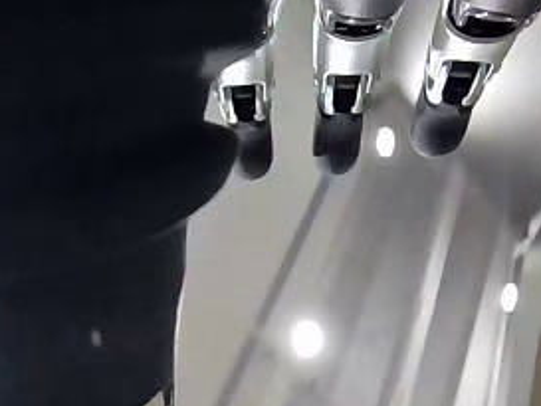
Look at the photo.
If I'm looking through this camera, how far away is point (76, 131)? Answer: 47 mm.
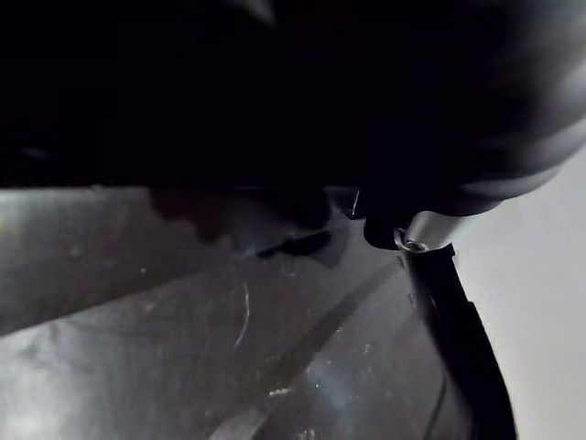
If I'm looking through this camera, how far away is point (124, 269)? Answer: 74 mm.
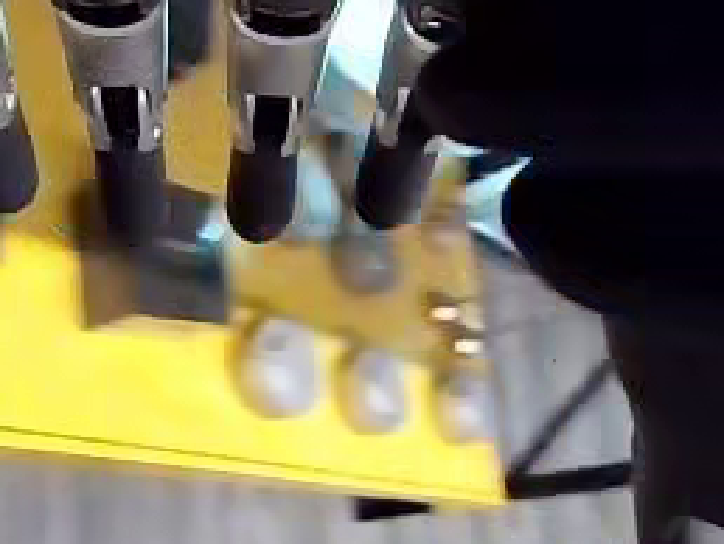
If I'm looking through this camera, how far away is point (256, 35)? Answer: 131 mm.
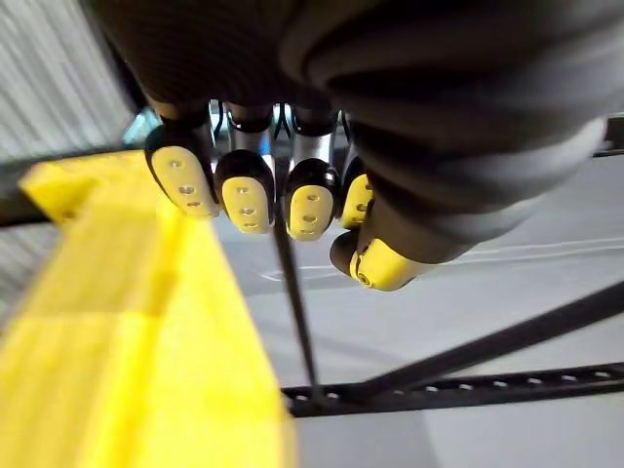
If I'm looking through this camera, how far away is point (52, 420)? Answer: 74 mm.
